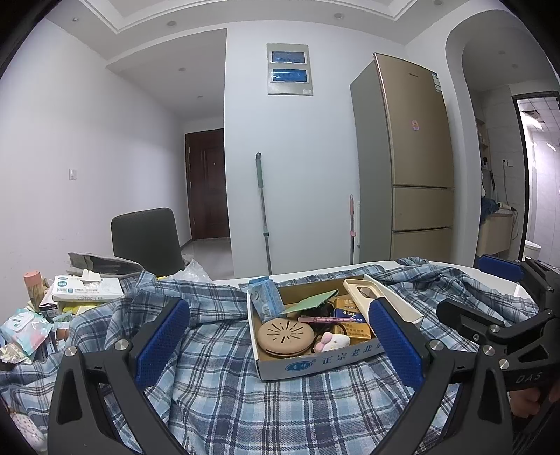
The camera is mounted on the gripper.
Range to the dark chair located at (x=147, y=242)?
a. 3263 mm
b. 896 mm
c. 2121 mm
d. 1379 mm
b.
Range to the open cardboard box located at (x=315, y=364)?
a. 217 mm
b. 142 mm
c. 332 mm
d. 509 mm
a.
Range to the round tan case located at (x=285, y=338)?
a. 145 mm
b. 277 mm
b.
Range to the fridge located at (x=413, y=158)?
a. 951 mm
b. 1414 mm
a.
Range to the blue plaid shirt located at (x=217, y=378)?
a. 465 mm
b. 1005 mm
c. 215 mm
c.
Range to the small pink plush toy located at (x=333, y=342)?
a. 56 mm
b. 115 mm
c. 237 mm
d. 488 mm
c.
